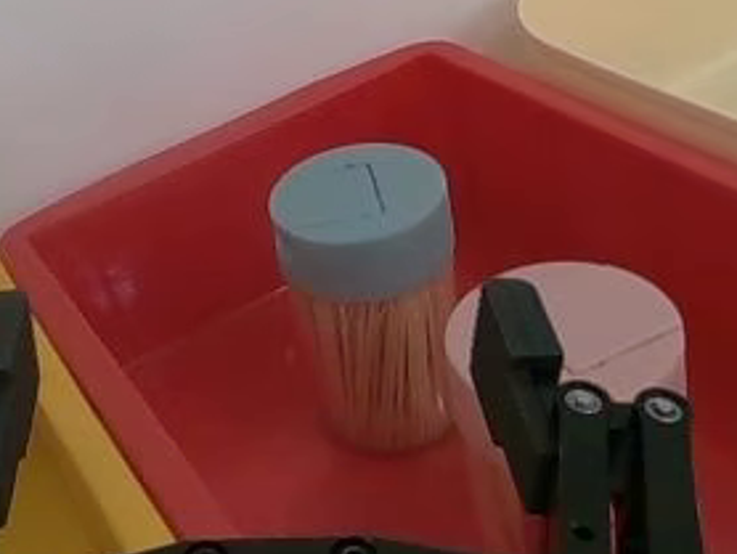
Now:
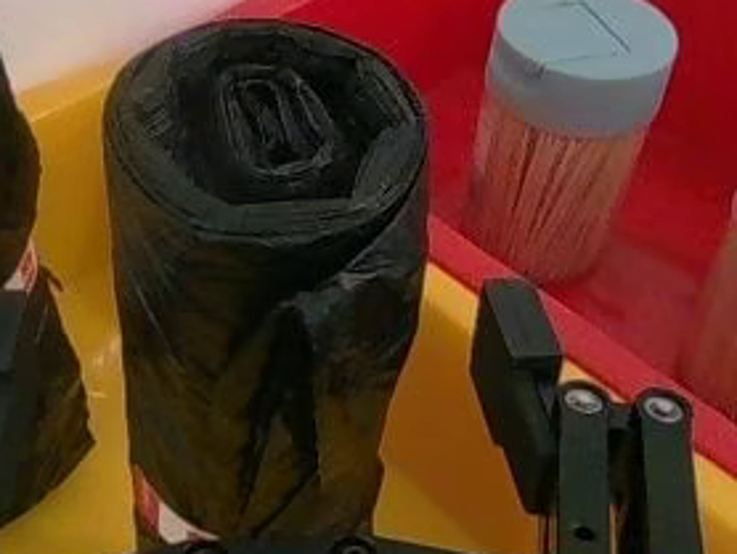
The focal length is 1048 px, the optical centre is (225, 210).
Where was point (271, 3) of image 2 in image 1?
[120, 185]
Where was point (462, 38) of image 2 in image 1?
hidden
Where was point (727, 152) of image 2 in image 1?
hidden
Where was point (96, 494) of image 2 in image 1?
out of view
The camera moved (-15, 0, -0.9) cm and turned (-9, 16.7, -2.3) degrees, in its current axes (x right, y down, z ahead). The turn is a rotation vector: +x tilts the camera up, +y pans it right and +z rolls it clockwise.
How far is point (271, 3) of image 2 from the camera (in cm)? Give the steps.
In image 1: (120, 185)
Lens distortion: small
With the camera's turn undone = (120, 185) rotated by (9, -16.7, 2.3) degrees = (-208, -3)
Shift in x = -208 - 271 = -479 px
Pixels from centre = -208 - 225 = -433 px
Depth = (focal length · move right - pixels from centre · move ahead) / shift = (1048 · (-15) - (-433) · (-0.9)) / (-479) = (-15720 - 389.7) / (-479) = -16109.7 / (-479) = 33.6 cm
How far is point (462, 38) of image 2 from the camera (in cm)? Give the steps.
In image 1: hidden, so can't triangulate
Depth ≈ 40.7 cm
